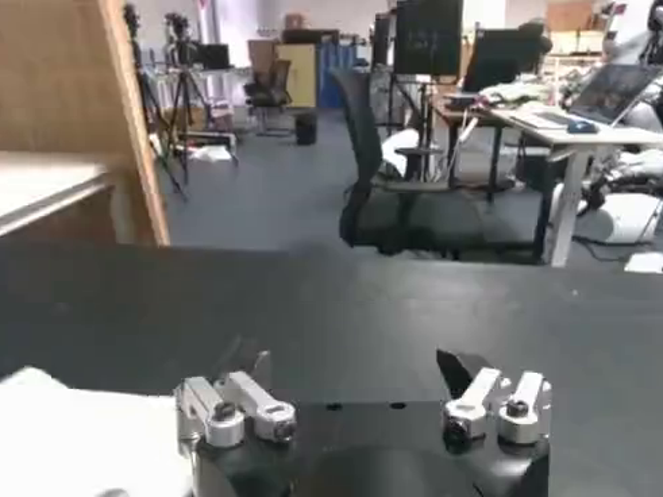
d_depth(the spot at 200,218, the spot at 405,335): 2.7 meters
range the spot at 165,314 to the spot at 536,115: 1.7 meters
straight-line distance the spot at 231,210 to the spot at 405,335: 3.0 meters
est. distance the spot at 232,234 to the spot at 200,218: 0.4 meters
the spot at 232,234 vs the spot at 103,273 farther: The spot at 232,234
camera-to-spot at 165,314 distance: 0.5 meters
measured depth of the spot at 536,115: 1.8 meters
